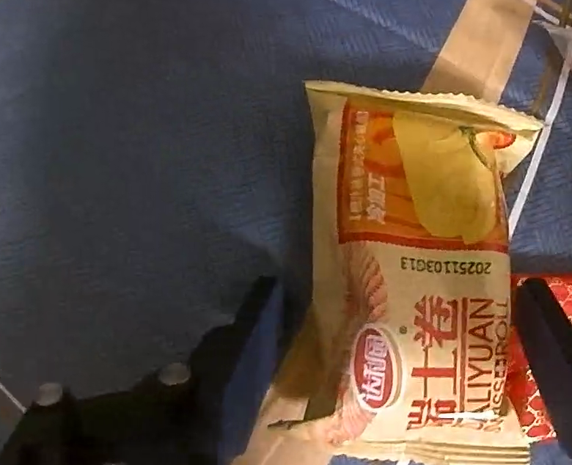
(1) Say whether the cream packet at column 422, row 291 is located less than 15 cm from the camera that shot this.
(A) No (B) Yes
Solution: (B)
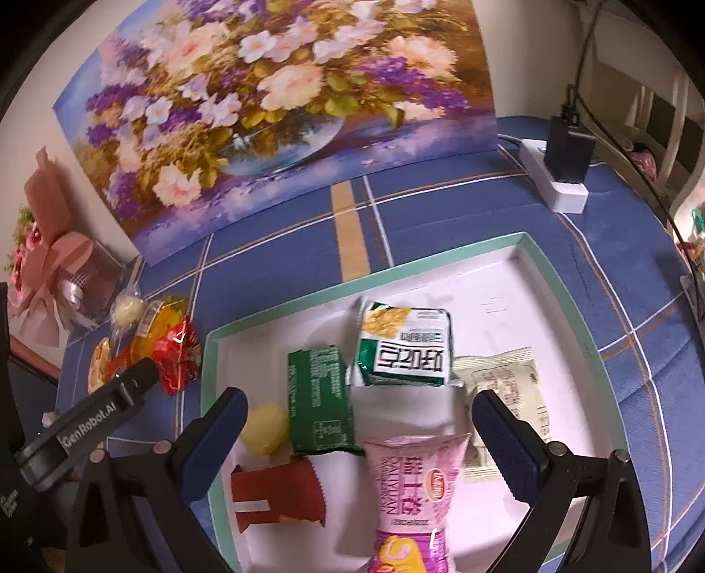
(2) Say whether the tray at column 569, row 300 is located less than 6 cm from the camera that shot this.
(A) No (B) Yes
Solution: (A)
